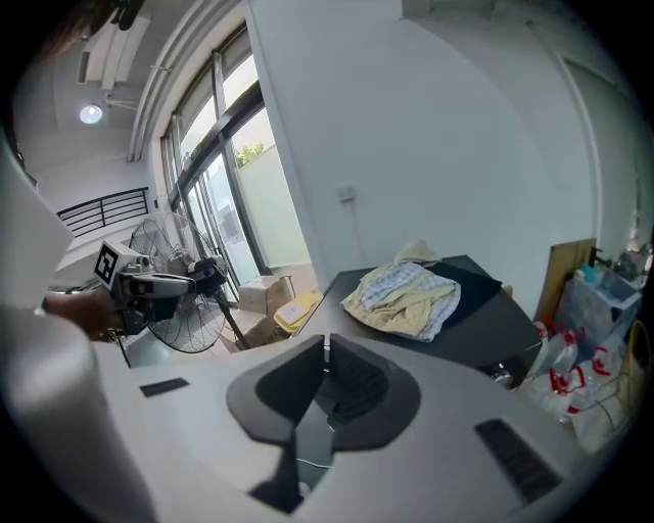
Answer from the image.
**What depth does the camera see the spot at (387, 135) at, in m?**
0.658 metres

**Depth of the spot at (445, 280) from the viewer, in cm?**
36.4 centimetres

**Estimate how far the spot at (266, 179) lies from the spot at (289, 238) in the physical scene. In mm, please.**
681 millimetres

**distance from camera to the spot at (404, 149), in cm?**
65.5 centimetres

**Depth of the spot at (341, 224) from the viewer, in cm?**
95.3 centimetres

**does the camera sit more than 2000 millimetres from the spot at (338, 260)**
no

